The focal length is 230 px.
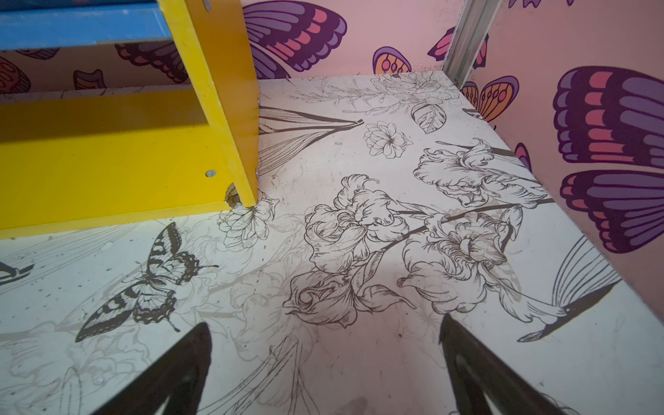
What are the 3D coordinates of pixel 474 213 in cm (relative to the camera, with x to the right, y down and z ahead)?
(13.8, 1.0, 21.7)

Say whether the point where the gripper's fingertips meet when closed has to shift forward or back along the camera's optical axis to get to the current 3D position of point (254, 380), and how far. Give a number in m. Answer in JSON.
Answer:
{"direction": "forward", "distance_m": 0.048}

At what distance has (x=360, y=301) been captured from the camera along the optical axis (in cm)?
17.1

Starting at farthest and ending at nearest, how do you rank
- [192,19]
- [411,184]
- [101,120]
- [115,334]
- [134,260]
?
[101,120] > [411,184] > [134,260] > [115,334] > [192,19]

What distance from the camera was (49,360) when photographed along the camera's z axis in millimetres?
148

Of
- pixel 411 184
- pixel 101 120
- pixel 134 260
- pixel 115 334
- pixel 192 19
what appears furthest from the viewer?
pixel 101 120

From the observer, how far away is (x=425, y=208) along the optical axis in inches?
8.71

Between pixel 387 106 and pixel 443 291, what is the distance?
0.239m

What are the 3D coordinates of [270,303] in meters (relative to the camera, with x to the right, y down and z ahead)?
(-0.040, 0.069, 0.169)

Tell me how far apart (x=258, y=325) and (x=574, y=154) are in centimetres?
36.4

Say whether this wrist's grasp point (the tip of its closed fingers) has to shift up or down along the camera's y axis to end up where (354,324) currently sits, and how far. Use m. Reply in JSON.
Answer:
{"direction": "down", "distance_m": 0.029}

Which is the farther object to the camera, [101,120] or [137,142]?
[101,120]

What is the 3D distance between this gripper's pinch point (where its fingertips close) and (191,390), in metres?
0.049

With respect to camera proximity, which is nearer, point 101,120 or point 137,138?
point 137,138

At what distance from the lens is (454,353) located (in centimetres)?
8.7

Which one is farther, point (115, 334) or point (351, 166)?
point (351, 166)

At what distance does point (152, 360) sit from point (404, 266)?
0.183m

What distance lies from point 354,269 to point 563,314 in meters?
0.150

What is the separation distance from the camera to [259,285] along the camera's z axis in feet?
0.581

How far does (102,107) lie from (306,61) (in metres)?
0.288

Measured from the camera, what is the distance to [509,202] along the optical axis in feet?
0.739

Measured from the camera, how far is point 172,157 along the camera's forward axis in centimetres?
24.0

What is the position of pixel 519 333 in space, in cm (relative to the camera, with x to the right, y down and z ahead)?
(13.2, 8.4, 15.9)

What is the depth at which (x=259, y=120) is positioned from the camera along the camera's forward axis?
296 millimetres

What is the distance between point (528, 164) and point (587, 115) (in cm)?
8.0

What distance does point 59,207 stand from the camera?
0.204 metres

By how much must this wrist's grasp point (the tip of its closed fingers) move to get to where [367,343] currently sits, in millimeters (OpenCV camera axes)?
(28, 37, 60)
